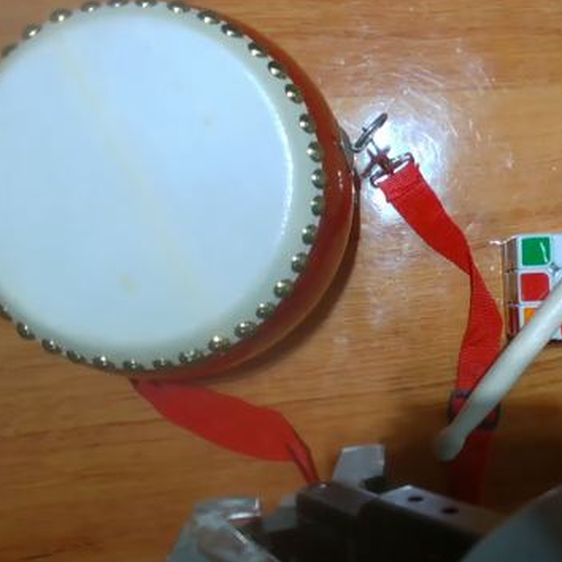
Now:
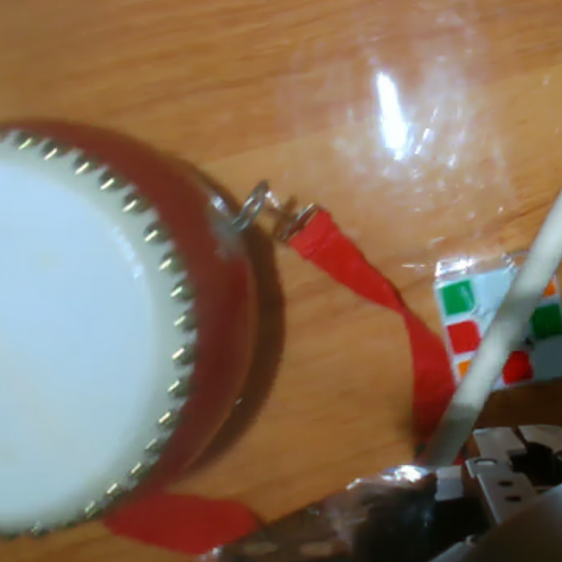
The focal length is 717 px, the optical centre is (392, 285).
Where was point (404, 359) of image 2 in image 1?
[457, 311]
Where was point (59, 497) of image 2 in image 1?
[164, 338]
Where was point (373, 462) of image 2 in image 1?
[411, 400]
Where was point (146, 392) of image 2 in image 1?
[271, 258]
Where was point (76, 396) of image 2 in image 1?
[205, 248]
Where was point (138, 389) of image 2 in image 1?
[262, 254]
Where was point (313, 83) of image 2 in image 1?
[430, 50]
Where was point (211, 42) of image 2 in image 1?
out of view
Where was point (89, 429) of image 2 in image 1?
[209, 281]
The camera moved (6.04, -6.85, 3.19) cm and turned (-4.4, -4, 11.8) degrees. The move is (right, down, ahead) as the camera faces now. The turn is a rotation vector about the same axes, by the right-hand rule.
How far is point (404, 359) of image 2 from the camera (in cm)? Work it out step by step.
Same point in image 1: (457, 311)
Lens distortion: small
Corrected for the turn = (457, 311) rotated by (4.4, 4, -11.8) degrees = (506, 237)
Disparity in y = 237 - 359 = -122 px
Pixels from centre = 237 - 285 = -48 px
Depth = (focal length * move down - pixels from centre * move ahead) / disparity = (717 * (-6.85) - (-48) * 3.19) / (-122) = (-4911.45 - (-153.12)) / (-122) = -4758.33 / (-122) = 39.0 cm
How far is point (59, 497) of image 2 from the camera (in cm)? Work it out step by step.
Same point in image 1: (164, 338)
Lens distortion: small
Corrected for the turn = (164, 338) rotated by (4.4, 4, -11.8) degrees = (228, 322)
Disparity in y = 322 - 497 = -175 px
Pixels from centre = 322 - 285 = 37 px
Depth = (focal length * move down - pixels from centre * move ahead) / disparity = (717 * (-6.85) - 37 * 3.19) / (-175) = (-4911.45 - 118.03) / (-175) = -5029.48 / (-175) = 28.7 cm
